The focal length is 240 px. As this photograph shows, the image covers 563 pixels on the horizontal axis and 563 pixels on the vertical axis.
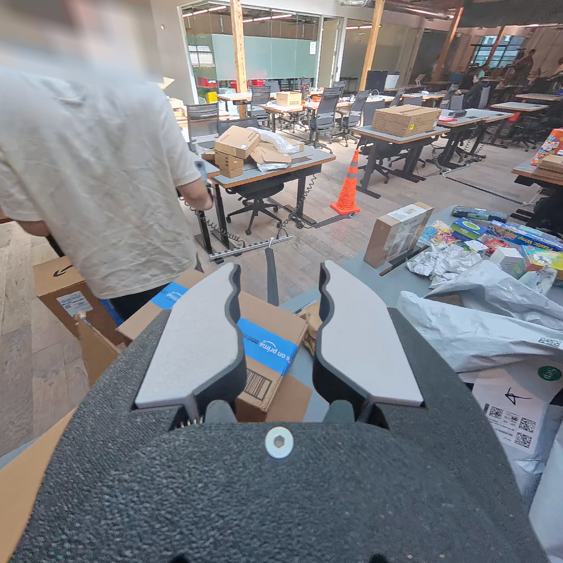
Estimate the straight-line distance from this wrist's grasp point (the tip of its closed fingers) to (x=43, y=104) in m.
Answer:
0.71

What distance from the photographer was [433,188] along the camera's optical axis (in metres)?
3.68

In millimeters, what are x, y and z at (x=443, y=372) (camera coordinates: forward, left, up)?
(68, -47, -26)

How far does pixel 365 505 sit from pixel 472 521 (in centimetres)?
1.8

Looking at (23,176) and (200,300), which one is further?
(23,176)

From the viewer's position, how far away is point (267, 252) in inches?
93.52

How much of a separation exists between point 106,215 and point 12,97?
0.887 ft

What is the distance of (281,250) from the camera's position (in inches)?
96.00

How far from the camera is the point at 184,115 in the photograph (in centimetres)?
338.0

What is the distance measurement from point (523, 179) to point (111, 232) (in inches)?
124.04

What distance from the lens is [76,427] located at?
0.06 metres

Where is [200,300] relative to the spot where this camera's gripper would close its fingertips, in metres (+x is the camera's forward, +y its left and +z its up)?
(-0.047, 0.032, -0.017)

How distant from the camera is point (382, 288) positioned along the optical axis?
41.38 inches

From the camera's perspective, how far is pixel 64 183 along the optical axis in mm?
577

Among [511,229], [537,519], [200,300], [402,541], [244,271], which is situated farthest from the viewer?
[244,271]

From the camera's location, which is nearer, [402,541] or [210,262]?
[402,541]

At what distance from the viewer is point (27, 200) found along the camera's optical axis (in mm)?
577

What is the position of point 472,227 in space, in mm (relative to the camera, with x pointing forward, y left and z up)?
(1279, -1033, 293)

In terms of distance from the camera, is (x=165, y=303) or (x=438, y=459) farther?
(x=165, y=303)

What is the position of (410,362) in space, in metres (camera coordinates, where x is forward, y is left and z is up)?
(0.071, -0.039, -0.024)

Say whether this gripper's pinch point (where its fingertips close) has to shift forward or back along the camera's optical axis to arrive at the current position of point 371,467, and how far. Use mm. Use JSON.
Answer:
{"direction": "back", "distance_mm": 98}

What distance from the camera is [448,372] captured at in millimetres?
68

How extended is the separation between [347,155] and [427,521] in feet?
18.54

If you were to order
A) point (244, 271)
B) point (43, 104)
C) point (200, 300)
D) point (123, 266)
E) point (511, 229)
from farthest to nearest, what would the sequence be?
point (244, 271) → point (511, 229) → point (123, 266) → point (43, 104) → point (200, 300)

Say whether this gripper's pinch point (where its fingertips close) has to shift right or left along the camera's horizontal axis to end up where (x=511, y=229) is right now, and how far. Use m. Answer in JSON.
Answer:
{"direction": "right", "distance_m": 1.273}

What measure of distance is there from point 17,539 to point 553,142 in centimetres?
360.0

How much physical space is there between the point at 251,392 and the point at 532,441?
18.01 inches
